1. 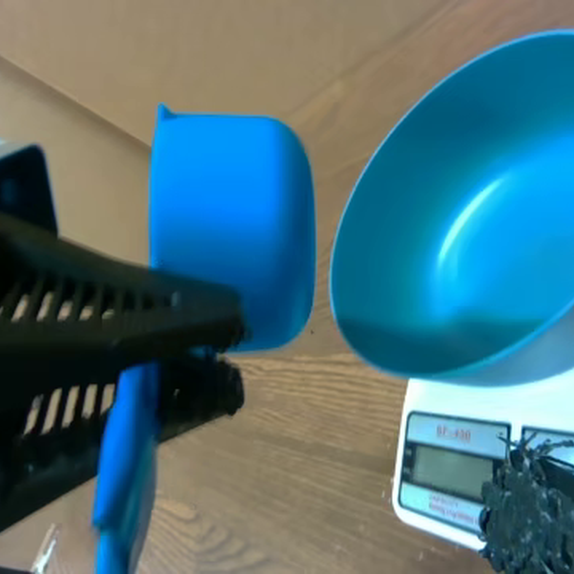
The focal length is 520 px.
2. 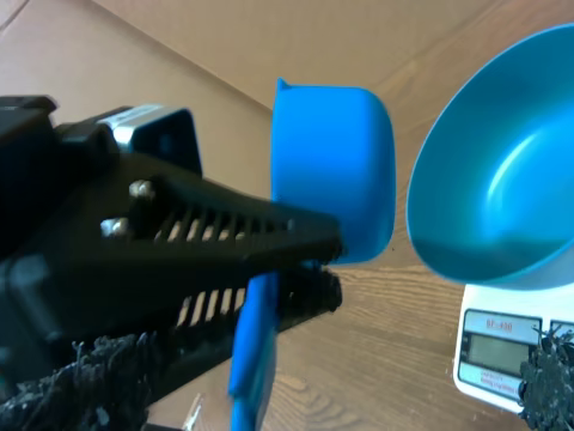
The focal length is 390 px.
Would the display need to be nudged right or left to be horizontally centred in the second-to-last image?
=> left
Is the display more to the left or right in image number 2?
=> right
